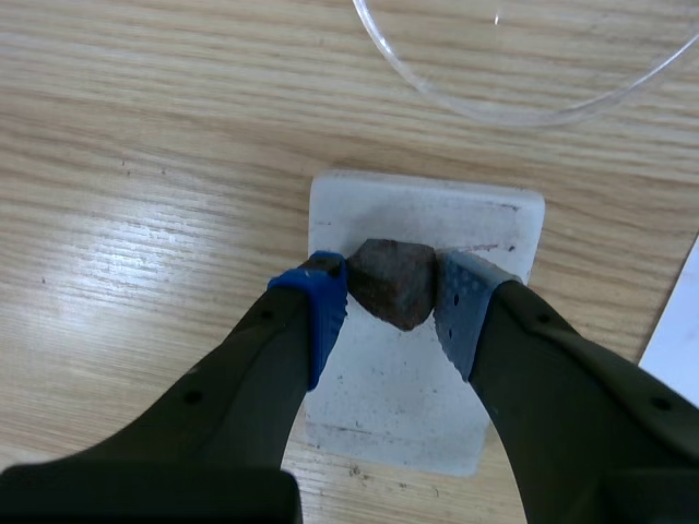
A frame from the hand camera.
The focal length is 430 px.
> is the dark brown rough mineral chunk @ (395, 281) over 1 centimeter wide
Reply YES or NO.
YES.
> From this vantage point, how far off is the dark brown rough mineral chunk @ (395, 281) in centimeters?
From the lens, the dark brown rough mineral chunk @ (395, 281) is about 12.9 centimeters away.
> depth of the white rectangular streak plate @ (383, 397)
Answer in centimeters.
The distance from the camera to the white rectangular streak plate @ (383, 397) comes out to 14.2 centimeters.
